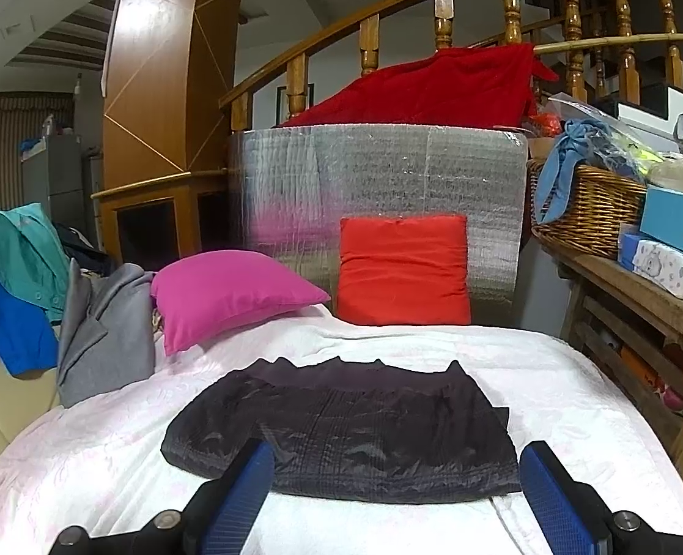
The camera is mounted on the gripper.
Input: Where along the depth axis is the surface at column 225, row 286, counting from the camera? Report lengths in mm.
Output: It's roughly 805 millimetres from the lens.
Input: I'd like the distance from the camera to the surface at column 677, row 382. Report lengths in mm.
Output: That's 571 millimetres.
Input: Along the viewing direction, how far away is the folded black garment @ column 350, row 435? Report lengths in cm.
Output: Looks like 46.2 centimetres.
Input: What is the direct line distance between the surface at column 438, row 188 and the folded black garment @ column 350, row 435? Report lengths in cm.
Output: About 90.6 centimetres, straight-line.
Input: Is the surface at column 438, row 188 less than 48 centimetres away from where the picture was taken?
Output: no
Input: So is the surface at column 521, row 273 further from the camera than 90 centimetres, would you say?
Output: yes
